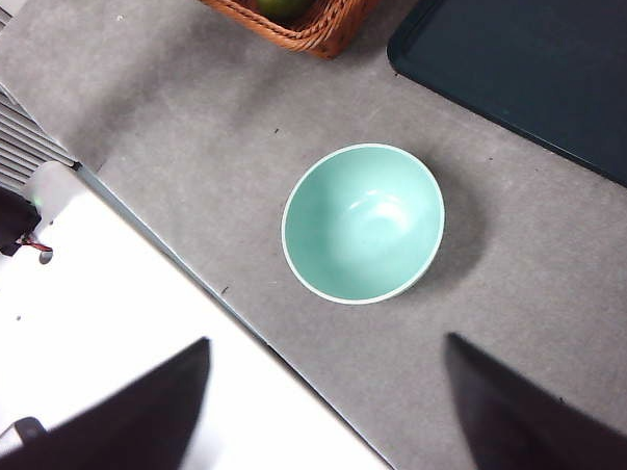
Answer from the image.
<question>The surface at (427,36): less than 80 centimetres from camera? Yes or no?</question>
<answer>yes</answer>
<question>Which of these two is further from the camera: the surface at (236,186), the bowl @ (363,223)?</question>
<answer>the surface at (236,186)</answer>
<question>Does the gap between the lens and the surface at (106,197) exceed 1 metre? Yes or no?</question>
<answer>no</answer>
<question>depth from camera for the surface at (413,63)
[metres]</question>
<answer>about 0.415 metres</answer>
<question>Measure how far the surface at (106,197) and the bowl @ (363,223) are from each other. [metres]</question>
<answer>about 0.305 metres</answer>
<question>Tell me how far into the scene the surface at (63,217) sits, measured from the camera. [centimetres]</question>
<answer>about 52.3 centimetres</answer>
